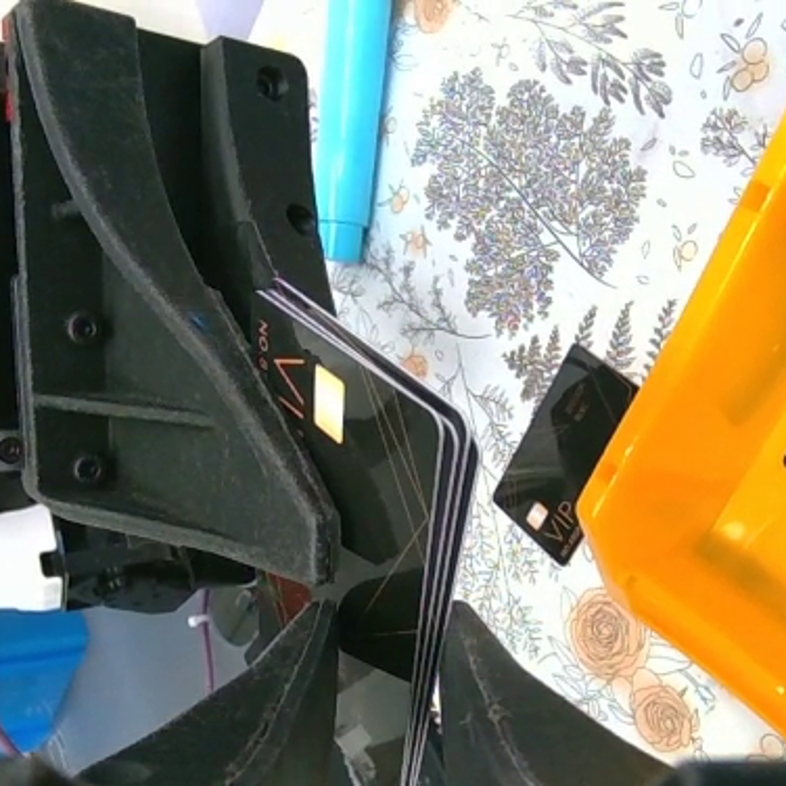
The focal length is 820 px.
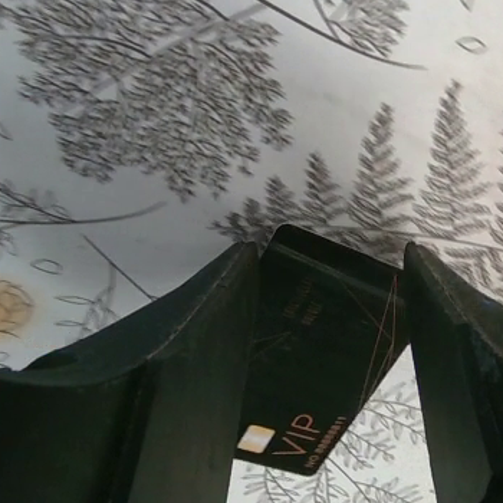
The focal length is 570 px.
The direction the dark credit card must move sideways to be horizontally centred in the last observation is left.
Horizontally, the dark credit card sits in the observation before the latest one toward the right.
